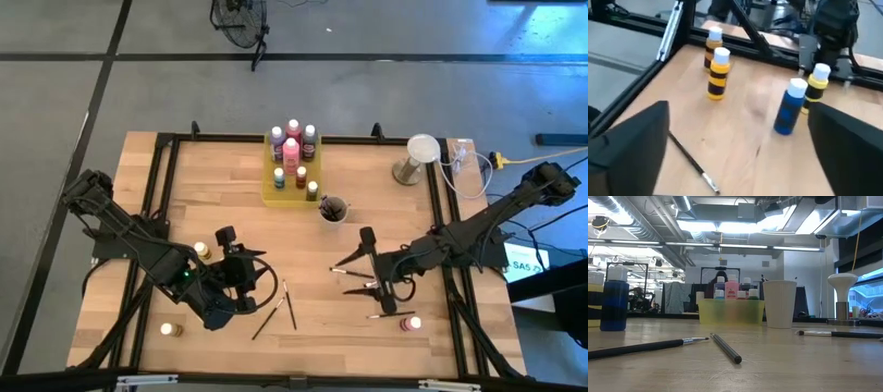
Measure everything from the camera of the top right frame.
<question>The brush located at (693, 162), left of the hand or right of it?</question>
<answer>Left</answer>
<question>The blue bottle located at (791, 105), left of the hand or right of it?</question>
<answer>Right</answer>
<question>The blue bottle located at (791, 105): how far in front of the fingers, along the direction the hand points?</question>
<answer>28.0 centimeters</answer>
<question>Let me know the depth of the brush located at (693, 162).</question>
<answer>37.9 centimeters</answer>
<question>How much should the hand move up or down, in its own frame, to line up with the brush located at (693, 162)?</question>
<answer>20.5 centimeters down</answer>
